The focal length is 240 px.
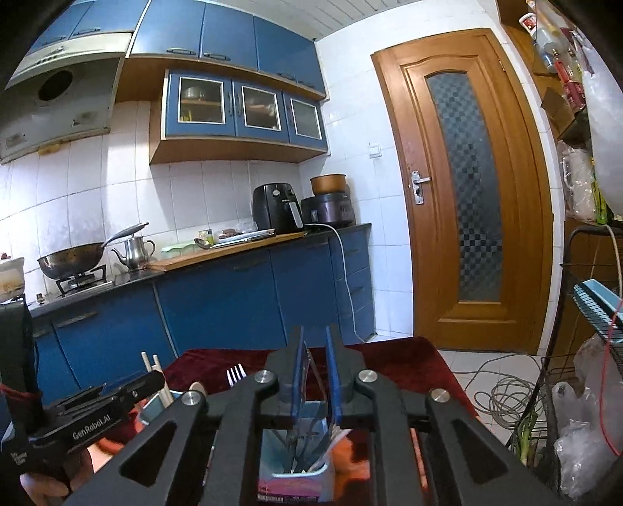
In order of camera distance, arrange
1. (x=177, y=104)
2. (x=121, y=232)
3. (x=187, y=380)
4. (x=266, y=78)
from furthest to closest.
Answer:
(x=266, y=78) → (x=177, y=104) → (x=121, y=232) → (x=187, y=380)

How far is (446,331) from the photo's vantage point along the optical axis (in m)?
1.207

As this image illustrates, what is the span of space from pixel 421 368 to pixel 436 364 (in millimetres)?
29

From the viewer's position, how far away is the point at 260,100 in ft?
3.516

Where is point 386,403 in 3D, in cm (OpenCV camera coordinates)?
(2.3, 4.1, 6.4)

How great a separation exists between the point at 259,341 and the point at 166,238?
714 millimetres

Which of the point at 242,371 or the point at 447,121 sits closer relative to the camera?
the point at 242,371

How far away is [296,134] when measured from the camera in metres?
1.276

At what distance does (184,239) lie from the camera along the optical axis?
112.8 centimetres

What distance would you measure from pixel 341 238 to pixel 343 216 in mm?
169

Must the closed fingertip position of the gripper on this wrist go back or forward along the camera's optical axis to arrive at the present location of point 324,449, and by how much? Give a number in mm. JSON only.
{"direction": "forward", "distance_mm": 26}

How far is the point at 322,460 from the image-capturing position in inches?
5.99

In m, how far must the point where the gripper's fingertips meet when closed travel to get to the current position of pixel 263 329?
0.845

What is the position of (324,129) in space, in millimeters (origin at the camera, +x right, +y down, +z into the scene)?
(83, -992, 1466)

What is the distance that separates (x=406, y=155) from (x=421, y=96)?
376mm

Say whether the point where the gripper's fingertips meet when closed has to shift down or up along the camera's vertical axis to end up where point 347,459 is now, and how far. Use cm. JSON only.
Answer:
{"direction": "down", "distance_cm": 18.2}

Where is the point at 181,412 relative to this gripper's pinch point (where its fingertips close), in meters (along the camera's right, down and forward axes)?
(-0.042, 0.008, -0.072)

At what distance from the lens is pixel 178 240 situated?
110.4 centimetres

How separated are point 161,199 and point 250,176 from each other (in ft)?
1.939

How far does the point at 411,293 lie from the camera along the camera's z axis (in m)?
1.400

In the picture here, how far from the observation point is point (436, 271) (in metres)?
1.182

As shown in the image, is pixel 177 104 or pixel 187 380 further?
pixel 177 104

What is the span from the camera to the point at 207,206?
3.989 feet

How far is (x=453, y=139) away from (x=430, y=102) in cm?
24.2

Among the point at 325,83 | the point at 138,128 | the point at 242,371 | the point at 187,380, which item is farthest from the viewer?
the point at 325,83

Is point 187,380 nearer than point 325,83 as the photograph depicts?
Yes

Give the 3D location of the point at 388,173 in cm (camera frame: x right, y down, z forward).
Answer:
(45.7, -57.8, 129.6)
